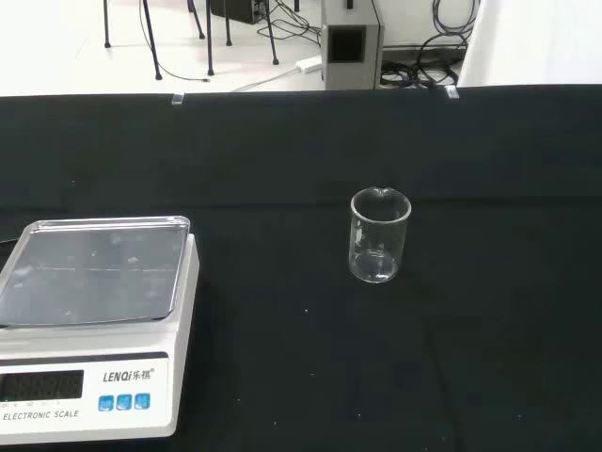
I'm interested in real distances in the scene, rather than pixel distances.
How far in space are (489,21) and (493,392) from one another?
59.47 inches

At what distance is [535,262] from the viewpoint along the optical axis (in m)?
0.720

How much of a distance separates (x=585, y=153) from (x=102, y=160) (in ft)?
2.462

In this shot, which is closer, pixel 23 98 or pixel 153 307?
pixel 153 307

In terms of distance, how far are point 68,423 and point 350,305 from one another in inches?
12.44

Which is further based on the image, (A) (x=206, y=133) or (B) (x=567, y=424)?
(A) (x=206, y=133)

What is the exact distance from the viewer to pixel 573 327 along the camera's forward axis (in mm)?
641

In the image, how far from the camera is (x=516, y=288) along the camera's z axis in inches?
26.97

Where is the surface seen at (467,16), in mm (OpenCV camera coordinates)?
(677, -874, 2405)

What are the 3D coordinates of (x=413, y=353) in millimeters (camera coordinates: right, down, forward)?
(117, 135, 614)

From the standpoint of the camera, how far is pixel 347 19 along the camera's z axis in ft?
6.873

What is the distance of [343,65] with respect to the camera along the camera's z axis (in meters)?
2.133

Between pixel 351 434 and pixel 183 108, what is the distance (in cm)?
67.7

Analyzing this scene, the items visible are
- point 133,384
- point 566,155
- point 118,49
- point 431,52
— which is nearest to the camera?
point 133,384

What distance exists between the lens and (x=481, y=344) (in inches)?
24.57

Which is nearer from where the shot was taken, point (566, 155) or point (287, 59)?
point (566, 155)

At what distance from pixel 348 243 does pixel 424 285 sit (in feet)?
0.378

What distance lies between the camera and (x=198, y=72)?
8.718ft

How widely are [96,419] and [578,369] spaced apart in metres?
0.473

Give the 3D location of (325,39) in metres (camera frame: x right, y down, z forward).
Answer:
(0.081, -0.685, 2.104)

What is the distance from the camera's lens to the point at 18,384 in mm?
524

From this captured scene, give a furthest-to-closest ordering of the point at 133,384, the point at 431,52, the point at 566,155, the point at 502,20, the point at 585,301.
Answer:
the point at 431,52
the point at 502,20
the point at 566,155
the point at 585,301
the point at 133,384

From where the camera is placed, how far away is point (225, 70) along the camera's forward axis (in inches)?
104.63
